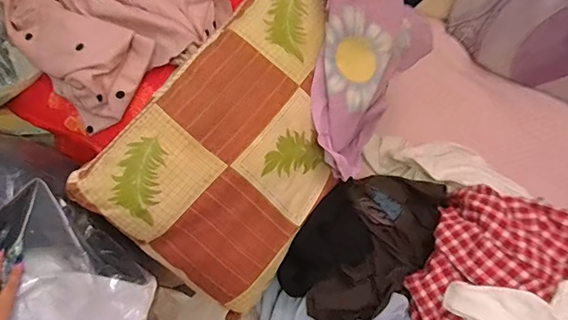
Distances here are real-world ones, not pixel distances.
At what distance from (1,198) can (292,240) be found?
0.42 m

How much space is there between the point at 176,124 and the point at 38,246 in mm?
259

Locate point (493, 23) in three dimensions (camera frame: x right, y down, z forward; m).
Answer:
(0.457, -0.303, 1.007)

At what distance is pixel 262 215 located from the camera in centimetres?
64.2

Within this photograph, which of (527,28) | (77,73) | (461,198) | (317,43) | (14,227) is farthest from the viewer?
(527,28)

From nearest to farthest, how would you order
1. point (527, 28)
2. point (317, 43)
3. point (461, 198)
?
point (317, 43), point (461, 198), point (527, 28)

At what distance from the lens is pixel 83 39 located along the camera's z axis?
63.7cm

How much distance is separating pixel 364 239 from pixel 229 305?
24.8cm

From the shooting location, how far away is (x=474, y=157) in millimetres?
899

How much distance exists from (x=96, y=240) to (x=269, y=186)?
0.864ft

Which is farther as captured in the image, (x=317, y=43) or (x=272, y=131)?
(x=317, y=43)

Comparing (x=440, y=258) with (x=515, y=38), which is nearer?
(x=440, y=258)

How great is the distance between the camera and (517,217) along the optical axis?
2.496ft

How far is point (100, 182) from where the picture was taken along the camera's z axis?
23.07 inches

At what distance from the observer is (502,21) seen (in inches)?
38.82

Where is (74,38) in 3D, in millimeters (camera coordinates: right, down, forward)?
(-326, -189, 635)

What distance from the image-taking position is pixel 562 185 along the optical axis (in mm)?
999

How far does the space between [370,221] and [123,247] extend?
40.9 cm

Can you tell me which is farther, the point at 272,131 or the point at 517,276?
the point at 517,276

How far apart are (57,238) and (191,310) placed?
9.37 inches

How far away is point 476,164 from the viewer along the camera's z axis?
895 millimetres

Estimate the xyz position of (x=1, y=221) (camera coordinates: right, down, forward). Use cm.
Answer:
(-38.2, 8.3, 55.0)

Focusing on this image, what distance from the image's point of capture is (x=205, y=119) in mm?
616
